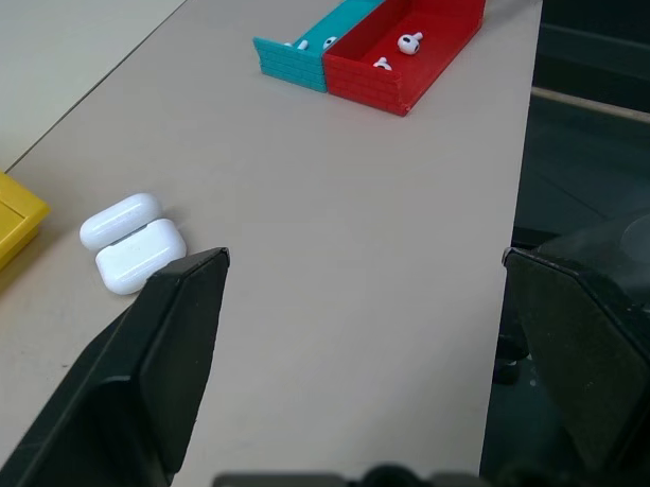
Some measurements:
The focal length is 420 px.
Prompt: does the spot at pixel (239, 112) exceed 30 inches in distance from the camera
Return JSON.
Response: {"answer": false}

Prompt: does the spot at pixel (84, 237) exceed 6.4 inches in distance from the camera
Return JSON.
Response: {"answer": true}

Prompt: does the spot at pixel (240, 149) exceed 7 inches in distance from the camera
Return JSON.
Response: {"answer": true}

Prompt: does the spot at pixel (327, 417) exceed 3 inches in distance from the camera
Return JSON.
Response: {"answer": true}

Prompt: does the spot at pixel (384, 282) exceed 4 inches in distance from the camera
Return JSON.
Response: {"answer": true}

Prompt: does the spot at pixel (155, 442) exceed 6 inches in distance from the camera
Return JSON.
Response: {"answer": false}

